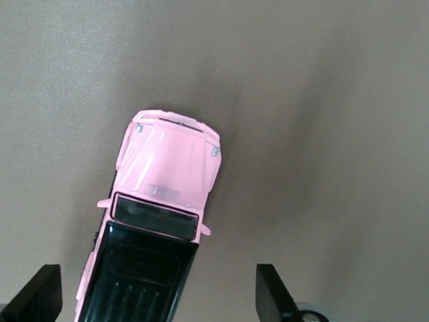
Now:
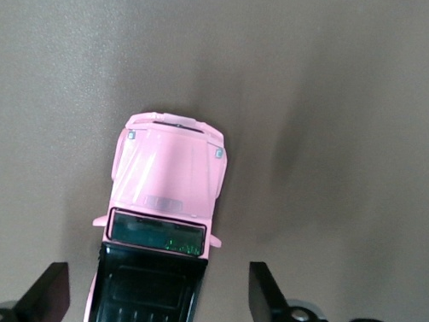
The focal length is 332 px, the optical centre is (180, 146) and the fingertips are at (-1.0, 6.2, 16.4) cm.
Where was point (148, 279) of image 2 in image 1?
[144, 257]
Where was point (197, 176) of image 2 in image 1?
[194, 170]
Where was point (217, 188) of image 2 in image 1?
[211, 183]
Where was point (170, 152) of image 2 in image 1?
[171, 147]
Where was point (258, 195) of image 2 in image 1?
[246, 193]
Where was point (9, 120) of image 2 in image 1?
[23, 104]
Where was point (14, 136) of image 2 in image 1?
[26, 120]
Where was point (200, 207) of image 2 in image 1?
[194, 199]
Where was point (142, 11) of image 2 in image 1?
[156, 18]
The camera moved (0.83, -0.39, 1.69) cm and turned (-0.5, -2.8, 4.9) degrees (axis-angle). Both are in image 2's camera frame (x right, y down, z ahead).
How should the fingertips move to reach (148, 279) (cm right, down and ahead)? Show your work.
Match in image 1: (144, 257)
Lens distortion: small
Corrected for the turn = (144, 257) rotated by (0.5, 2.8, -4.9) degrees = (170, 255)
Shift in y = 255 - 279 = -24 px
Pixels from centre = 255 - 146 = 109 px
Depth = (focal length × move down - pixels from centre × move ahead) / shift = (332 × (-0.39) - 109 × 1.69) / (-24) = (-129.48 - 184.21) / (-24) = -313.69 / (-24) = 13.1 cm
Right of the camera = (x - centre x) × depth / focal length = (148 - 180) × 13.1 / 332 = -1.3 cm
Down from the camera = (y - centre y) × depth / focal length = (279 - 146) × 13.1 / 332 = 5.2 cm
From the fingertips = (right, down, depth) - fingertips = (-1.3, 5.2, 13.1) - (-1.0, 6.2, 16.4) = (-0.3, -1.0, -3.3) cm
Would the fingertips close on that exact spot? maybe
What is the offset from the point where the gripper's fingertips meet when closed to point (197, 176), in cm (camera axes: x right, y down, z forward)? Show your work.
Match in image 1: (194, 170)
Lens distortion: small
Corrected for the turn = (194, 170) rotated by (0.5, 2.8, -4.9) degrees = (212, 165)
Shift in x = 212 - 197 = 15 px
Pixels from centre = 212 - 180 = 32 px
Depth = (focal length × move right - pixels from centre × move ahead) / shift = (332 × 0.83 - 32 × 1.69) / 15 = (275.56 - 54.08) / 15 = 221.48 / 15 = 14.8 cm
Right of the camera = (x - centre x) × depth / focal length = (197 - 180) × 14.8 / 332 = 0.8 cm
Down from the camera = (y - centre y) × depth / focal length = (176 - 146) × 14.8 / 332 = 1.3 cm
From the fingertips = (right, down, depth) - fingertips = (0.8, 1.3, 14.8) - (-1.0, 6.2, 16.4) = (1.8, -4.9, -1.6) cm
Would the fingertips close on that exact spot? no
